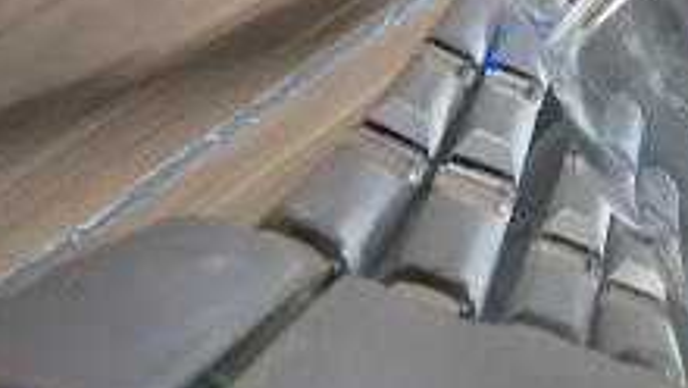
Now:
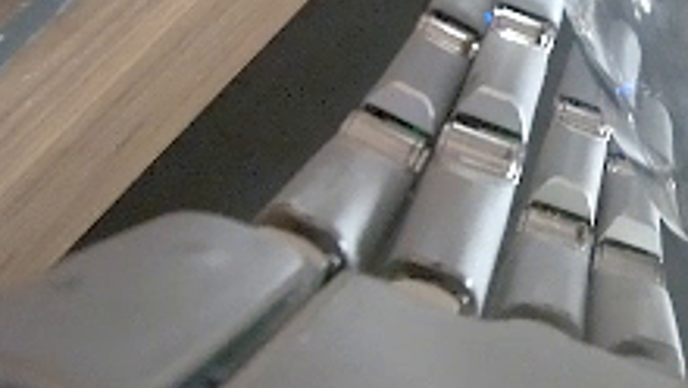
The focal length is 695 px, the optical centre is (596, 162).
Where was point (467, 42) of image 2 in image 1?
moved
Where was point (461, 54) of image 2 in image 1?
moved
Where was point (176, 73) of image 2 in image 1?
out of view
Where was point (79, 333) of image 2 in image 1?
on the gripper
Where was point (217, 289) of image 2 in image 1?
on the gripper
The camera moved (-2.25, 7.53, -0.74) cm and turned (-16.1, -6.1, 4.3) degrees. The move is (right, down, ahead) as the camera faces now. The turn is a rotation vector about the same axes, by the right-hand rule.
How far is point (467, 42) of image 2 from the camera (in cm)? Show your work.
Match in image 1: it moved, so can't triangulate
Depth by eye ≈ 13.7 cm
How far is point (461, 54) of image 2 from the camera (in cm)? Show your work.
Match in image 1: it moved, so can't triangulate
Depth by eye ≈ 13.5 cm
